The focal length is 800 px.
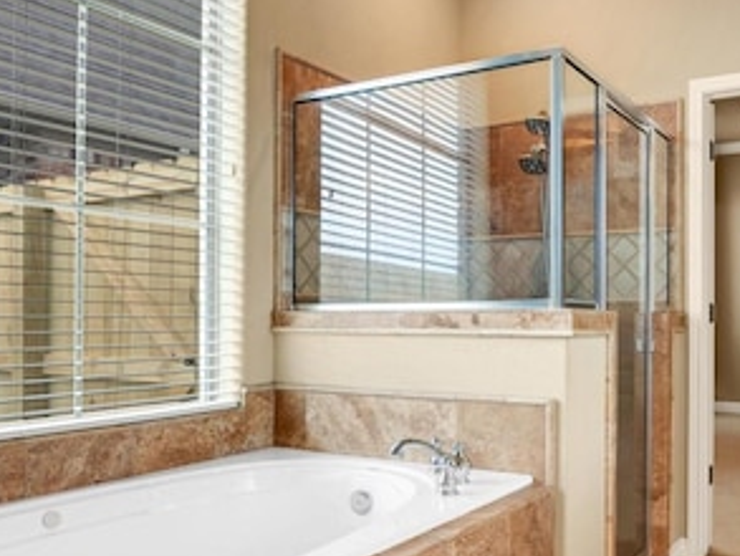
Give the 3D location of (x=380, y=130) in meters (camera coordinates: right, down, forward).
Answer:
(0.05, -0.53, 2.96)

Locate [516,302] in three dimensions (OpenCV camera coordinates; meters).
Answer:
(0.47, 0.08, 2.49)

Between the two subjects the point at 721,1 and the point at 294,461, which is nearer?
the point at 294,461

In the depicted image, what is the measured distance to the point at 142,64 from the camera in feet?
8.35

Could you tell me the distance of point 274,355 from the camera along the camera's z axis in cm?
289

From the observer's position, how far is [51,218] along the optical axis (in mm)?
2323

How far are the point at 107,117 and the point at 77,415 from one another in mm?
845

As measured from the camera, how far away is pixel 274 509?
97.7 inches

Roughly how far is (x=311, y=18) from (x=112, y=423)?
161 centimetres

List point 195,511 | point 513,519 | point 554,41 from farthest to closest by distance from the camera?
1. point 554,41
2. point 195,511
3. point 513,519

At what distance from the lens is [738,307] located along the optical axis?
756 cm

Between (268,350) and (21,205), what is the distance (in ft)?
3.09

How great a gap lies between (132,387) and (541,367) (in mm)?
1222

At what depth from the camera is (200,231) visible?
2.72 meters

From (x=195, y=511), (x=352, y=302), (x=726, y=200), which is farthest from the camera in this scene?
(x=726, y=200)

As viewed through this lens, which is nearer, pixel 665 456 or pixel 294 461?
pixel 294 461

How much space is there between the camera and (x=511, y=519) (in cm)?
199

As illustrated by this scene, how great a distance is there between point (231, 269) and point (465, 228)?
2.81 ft

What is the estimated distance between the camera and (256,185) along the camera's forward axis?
2.83m

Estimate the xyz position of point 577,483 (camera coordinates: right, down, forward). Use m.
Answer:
(0.63, 0.63, 2.33)

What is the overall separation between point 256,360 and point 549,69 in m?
1.39

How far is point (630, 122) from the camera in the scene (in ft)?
9.86

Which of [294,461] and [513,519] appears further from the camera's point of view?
[294,461]
